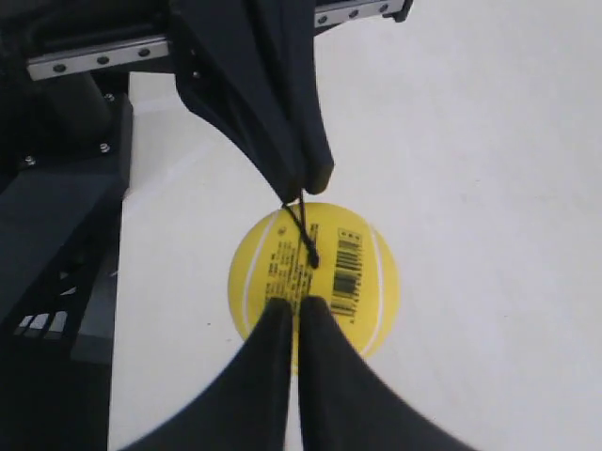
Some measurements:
pixel <71, 116> distance from viewpoint (millimeters) = 425
pixel <242, 66> distance from viewpoint (millimeters) = 146
pixel <122, 166> distance from viewpoint (millimeters) = 461
pixel <355, 126> distance from viewpoint (millimeters) = 495
